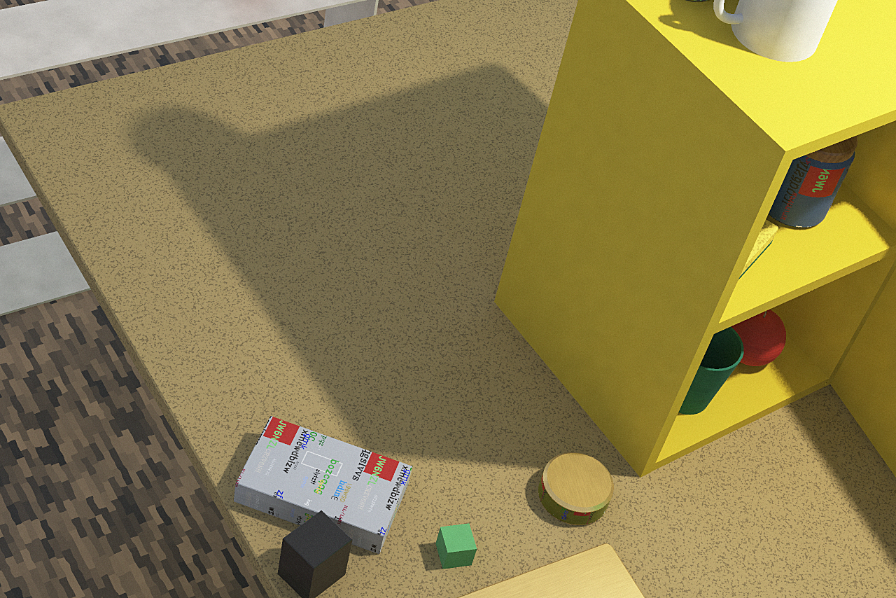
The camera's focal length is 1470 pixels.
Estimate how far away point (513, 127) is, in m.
2.178
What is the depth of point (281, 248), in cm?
193.5
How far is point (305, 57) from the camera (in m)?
2.208
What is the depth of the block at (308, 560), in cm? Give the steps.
Real span ≈ 8.7 cm
Endpoints: (287, 582), (341, 528)
Apparent span = √((341 − 287)² + (582 − 528)²) = 76 px
Depth = focal length × real span ÷ apparent span = 1470 × 8.7 ÷ 76 = 168.3 cm
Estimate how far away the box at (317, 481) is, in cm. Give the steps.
Real span ≈ 17.8 cm
Endpoints: (249, 457), (397, 510)
Apparent span = √((397 − 249)² + (510 − 457)²) = 157 px
Depth = focal length × real span ÷ apparent span = 1470 × 17.8 ÷ 157 = 166.7 cm
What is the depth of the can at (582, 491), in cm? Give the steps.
Real span ≈ 8.3 cm
Endpoints: (542, 474), (608, 503)
Apparent span = √((608 − 542)² + (503 − 474)²) = 72 px
Depth = focal length × real span ÷ apparent span = 1470 × 8.3 ÷ 72 = 169.5 cm
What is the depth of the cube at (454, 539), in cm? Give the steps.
Real span ≈ 4.7 cm
Endpoints: (453, 525), (458, 566)
Apparent span = √((458 − 453)² + (566 − 525)²) = 41 px
Depth = focal length × real span ÷ apparent span = 1470 × 4.7 ÷ 41 = 168.5 cm
